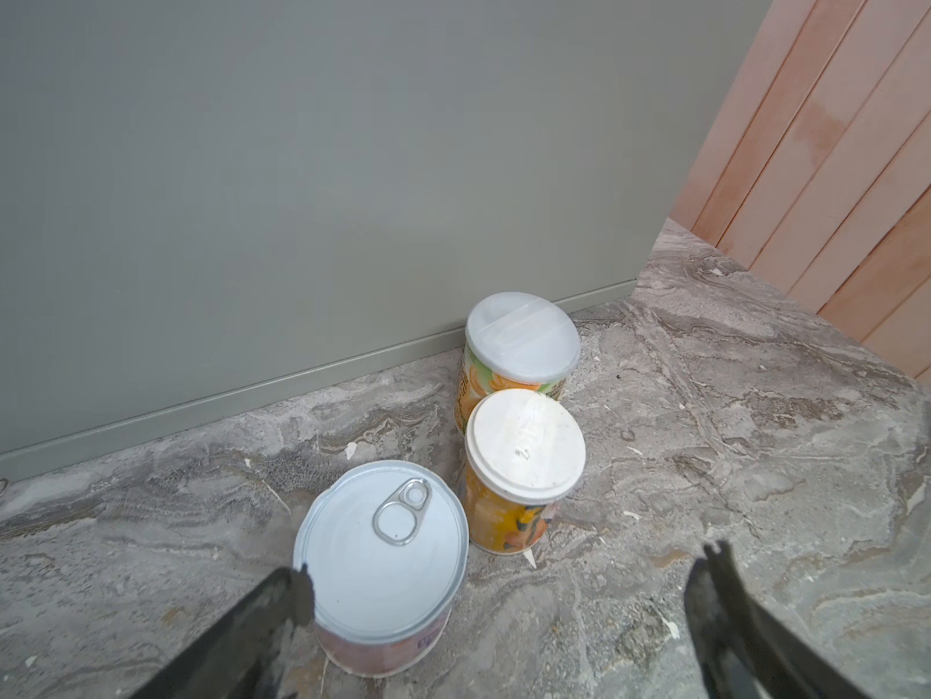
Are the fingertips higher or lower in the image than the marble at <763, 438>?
Lower.
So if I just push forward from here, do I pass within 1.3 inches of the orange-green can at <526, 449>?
No.
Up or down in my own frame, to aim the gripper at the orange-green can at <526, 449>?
Down.
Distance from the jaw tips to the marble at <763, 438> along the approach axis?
~8.8 inches.
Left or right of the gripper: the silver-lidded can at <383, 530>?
Left.
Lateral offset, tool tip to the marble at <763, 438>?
9.9 inches to the right.
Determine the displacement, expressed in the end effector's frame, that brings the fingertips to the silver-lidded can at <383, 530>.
1.9 inches to the left, 2.3 inches down, 2.7 inches forward.
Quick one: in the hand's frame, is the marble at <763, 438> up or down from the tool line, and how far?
5.1 inches down.
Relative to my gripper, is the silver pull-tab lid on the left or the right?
Left.
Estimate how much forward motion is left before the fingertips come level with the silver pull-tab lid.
~3.3 inches.
